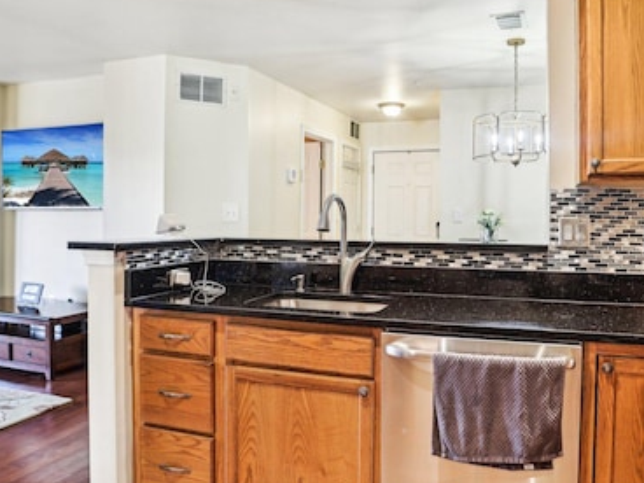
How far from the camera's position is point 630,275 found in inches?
82.4

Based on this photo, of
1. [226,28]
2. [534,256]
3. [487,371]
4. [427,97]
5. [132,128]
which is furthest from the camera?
[427,97]

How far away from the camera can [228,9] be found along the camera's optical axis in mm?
3175

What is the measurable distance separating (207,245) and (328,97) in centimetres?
318

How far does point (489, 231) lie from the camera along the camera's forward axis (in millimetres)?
4786

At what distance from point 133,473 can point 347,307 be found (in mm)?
1078

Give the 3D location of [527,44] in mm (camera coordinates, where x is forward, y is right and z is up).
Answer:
(3716, 1409, 1346)

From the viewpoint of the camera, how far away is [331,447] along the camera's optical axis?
190 cm

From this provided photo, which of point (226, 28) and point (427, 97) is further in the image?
point (427, 97)

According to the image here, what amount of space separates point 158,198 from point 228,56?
116 cm

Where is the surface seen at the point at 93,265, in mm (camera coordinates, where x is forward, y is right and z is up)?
(2190, -881, -91)

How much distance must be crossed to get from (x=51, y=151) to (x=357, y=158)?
3.31 metres

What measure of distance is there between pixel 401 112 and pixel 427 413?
15.8 ft

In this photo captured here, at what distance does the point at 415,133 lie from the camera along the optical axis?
657 cm

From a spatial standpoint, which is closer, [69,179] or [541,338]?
[541,338]

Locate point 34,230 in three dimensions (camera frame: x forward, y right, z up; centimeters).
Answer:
(512, -259, 10)

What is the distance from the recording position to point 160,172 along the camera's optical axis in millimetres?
4123

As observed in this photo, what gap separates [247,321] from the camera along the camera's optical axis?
6.57 feet

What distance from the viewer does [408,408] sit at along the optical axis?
1782mm

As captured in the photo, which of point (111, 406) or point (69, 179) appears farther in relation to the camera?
point (69, 179)

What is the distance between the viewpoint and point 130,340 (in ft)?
7.25

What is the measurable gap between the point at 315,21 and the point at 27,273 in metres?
3.61

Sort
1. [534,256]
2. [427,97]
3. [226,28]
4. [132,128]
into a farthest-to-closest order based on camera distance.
[427,97] > [132,128] > [226,28] > [534,256]
